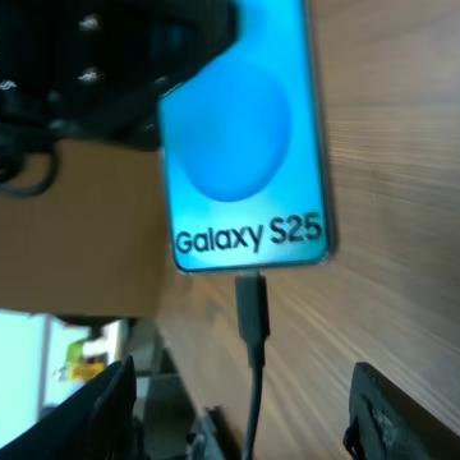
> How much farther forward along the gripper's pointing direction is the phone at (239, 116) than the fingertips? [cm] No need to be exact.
8 cm.
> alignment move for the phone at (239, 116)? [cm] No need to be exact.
0 cm to the left and 5 cm up, roughly.
